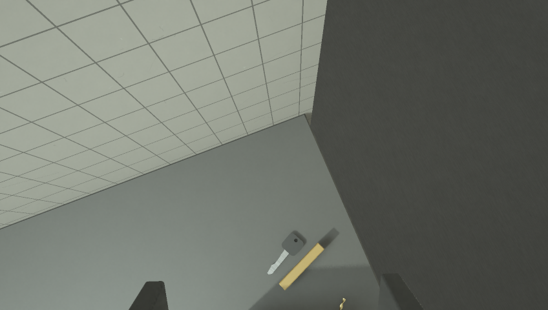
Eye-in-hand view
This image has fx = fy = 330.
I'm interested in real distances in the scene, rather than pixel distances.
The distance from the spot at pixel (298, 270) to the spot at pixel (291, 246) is 2.9 centimetres.
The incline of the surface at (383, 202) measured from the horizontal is 0 deg.
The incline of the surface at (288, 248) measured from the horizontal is 2 deg.
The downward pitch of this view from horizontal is 74 deg.
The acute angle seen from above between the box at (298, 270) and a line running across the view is 44 deg.
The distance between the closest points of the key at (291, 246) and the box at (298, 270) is 0.8 centimetres.
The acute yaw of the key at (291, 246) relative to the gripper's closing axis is 47 deg.
